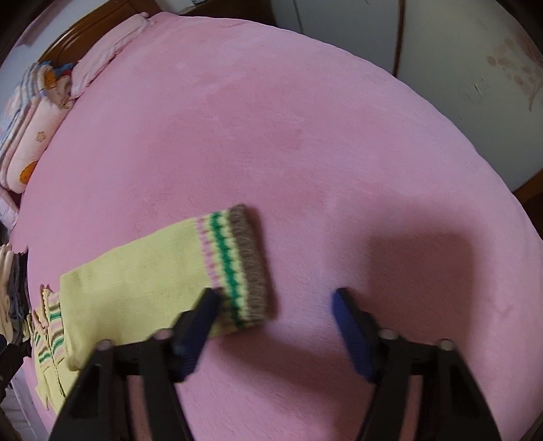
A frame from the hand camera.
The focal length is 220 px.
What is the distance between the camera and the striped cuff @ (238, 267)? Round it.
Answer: ~10 centimeters.
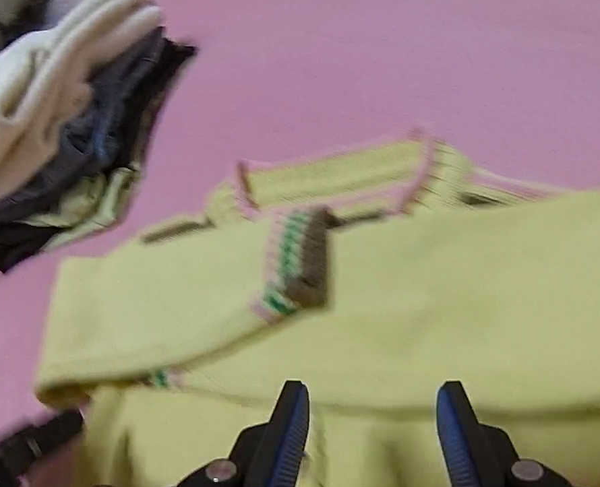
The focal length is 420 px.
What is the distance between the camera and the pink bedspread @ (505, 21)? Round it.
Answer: ~28 centimeters.
